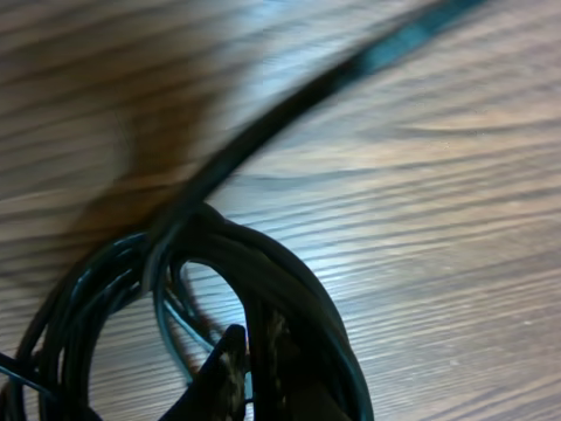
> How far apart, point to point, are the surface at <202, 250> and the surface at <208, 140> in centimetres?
3.7 cm
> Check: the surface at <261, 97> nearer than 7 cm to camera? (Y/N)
N
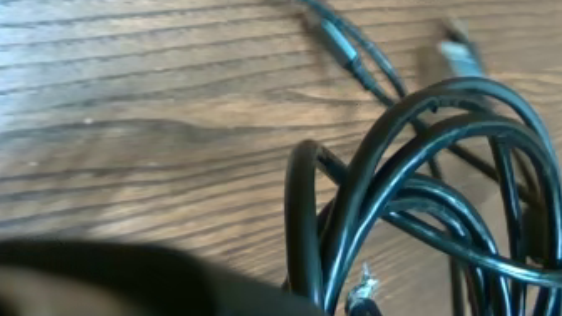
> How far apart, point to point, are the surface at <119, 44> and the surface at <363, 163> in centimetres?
10.1 cm
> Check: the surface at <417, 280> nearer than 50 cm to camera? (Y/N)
Y
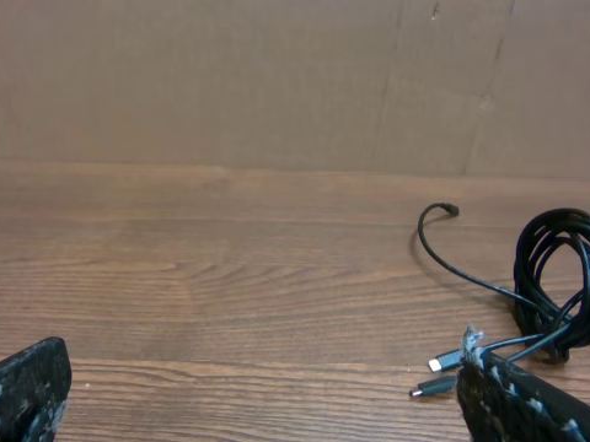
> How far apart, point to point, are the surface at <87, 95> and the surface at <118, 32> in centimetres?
10.0 cm
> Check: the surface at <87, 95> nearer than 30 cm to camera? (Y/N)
N
